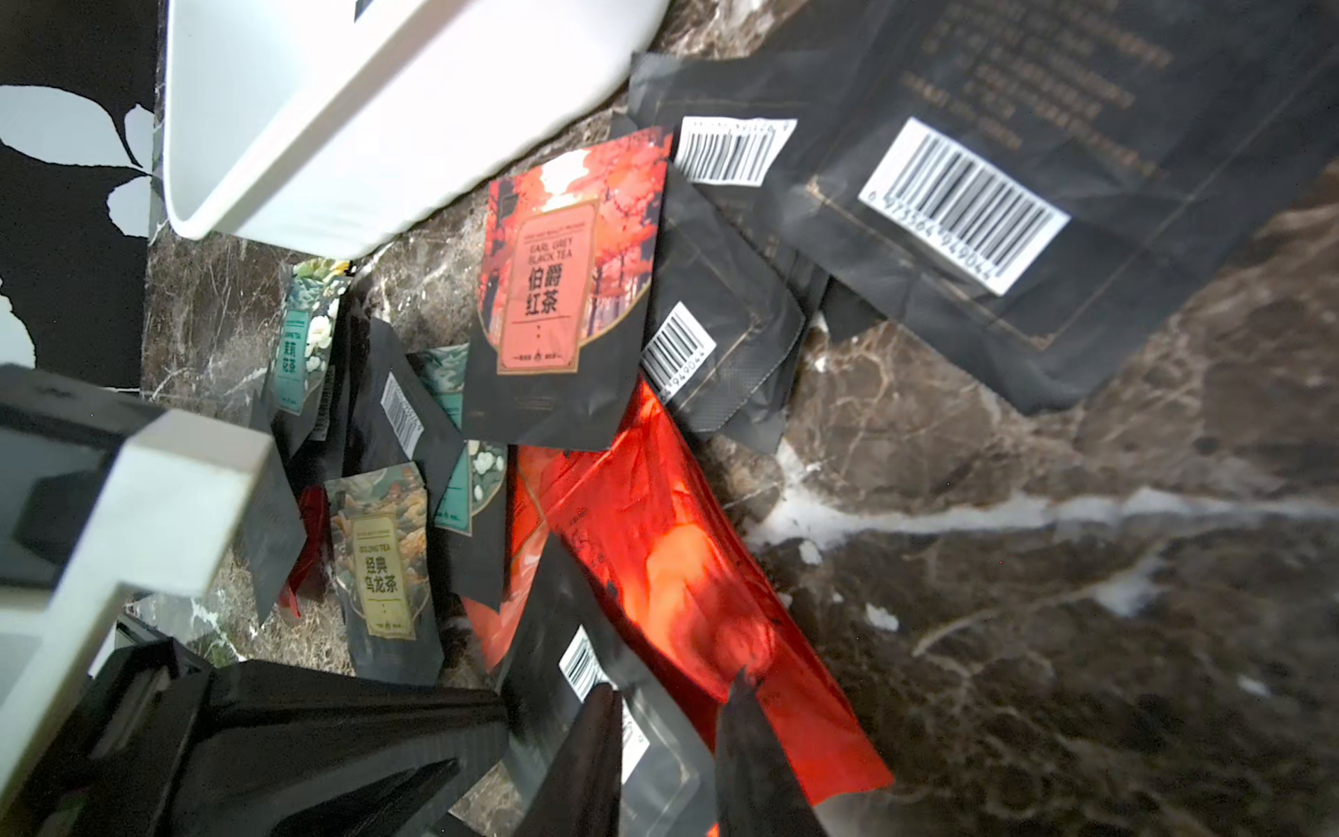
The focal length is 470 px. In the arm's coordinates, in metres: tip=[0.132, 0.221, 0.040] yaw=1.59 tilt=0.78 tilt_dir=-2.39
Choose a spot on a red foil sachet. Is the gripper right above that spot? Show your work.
Red foil sachet: pixel (688, 580)
Where the gripper would land: (703, 670)
Gap right in the picture ≈ -0.004 m
Gap up in the picture ≈ 0.019 m
Picture right, in the arm's axes = (cos(yaw), sin(yaw)) = (cos(1.59), sin(1.59)) = (-0.019, 1.000)
Picture up, in the arm's axes = (-sin(yaw), cos(yaw)) = (-1.000, -0.019)
Move = gap right × picture right + gap up × picture up = -0.004 × (-0.019, 1.000) + 0.019 × (-1.000, -0.019) = (-0.019, -0.004) m
New position = tip + move = (0.132, 0.221) + (-0.019, -0.004) = (0.113, 0.217) m
Distance to move = √((-0.019)² + (-0.004)²) = 0.019 m
Lined up (within 0.02 m)? 0.019 < 0.02, so yes
